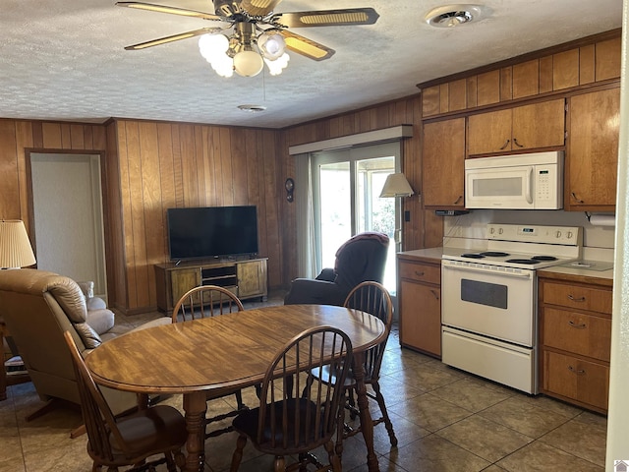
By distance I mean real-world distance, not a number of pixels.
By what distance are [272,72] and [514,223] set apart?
100 inches

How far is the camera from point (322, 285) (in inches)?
167

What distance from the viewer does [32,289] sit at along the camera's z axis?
2723mm

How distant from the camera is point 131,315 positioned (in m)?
5.84

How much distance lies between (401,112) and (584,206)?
2266mm

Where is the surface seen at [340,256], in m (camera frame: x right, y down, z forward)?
(0.22, 0.17, 4.09)

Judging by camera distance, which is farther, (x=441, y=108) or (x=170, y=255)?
(x=170, y=255)

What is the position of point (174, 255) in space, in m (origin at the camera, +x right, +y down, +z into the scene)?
(-1.76, 0.24, 5.95)

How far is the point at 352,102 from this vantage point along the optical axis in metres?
5.15

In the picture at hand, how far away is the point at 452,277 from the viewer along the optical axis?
12.4ft

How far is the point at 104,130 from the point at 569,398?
578 cm

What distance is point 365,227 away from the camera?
5633 millimetres

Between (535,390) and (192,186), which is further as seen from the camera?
(192,186)

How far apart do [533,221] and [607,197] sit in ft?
2.60

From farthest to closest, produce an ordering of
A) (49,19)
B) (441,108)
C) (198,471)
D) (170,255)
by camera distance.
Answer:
(170,255) → (441,108) → (49,19) → (198,471)

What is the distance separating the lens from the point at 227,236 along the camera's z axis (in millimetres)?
6305

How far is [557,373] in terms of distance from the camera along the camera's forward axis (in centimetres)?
316

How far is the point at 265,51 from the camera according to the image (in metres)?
2.11

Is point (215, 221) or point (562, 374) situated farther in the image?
point (215, 221)

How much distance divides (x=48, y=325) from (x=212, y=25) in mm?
2007

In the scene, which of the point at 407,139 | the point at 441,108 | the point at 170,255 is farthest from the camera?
the point at 170,255

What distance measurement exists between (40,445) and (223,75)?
2399 mm

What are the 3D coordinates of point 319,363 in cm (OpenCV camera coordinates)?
(2, 54, 202)
